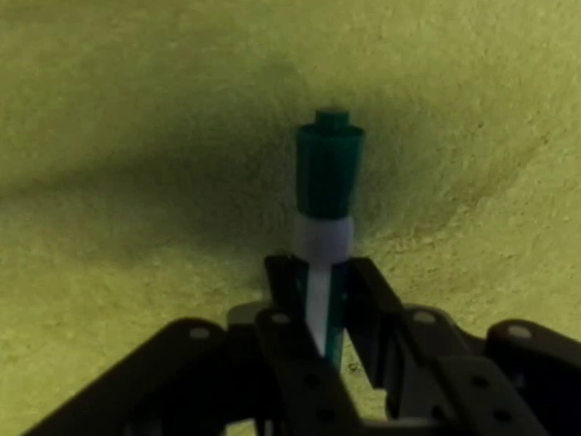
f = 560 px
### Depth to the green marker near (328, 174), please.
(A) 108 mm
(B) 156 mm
(B)

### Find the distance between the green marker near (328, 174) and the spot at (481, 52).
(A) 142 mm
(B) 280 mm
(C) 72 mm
(C)

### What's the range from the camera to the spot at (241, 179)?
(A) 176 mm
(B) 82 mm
(A)

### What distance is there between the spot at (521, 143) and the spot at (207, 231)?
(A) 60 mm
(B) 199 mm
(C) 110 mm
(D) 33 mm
(C)

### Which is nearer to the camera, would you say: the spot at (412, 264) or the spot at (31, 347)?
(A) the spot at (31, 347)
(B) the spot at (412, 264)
(A)

